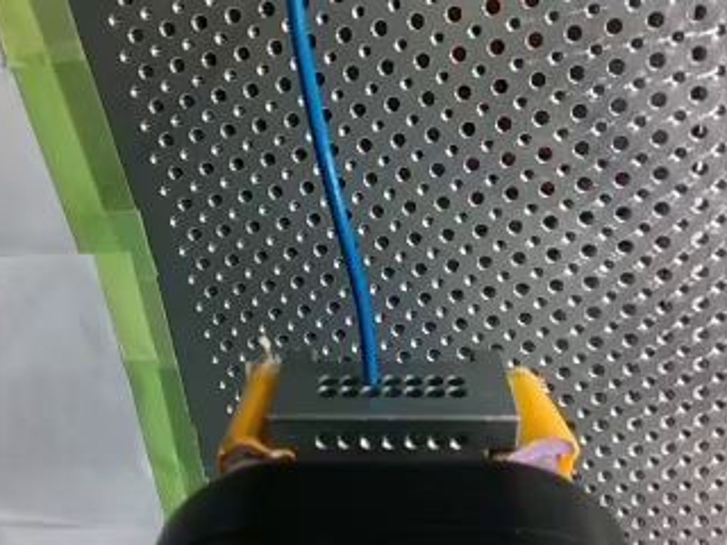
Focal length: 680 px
The image puts the spot at pixel x=403, y=96 at a depth of 38.6 centimeters.
Along the camera's viewing axis, the spot at pixel x=121, y=66 is 41.0 centimeters out.
By my estimate, the spot at pixel x=496, y=148 is 38.7 centimeters from the camera.
Measured in 3D, the distance from the spot at pixel x=650, y=239 to the spot at pixel x=573, y=305 is 5.9 centimeters.
In this image, the depth of the spot at pixel x=30, y=439 is roughly 54.8 centimeters.
The spot at pixel x=650, y=239 appears at a camera distance of 39.0 centimeters.
The scene depth at the spot at pixel x=1, y=76 is 42.7 centimeters.
The camera sees the spot at pixel x=573, y=305 at a depth of 41.4 centimeters.
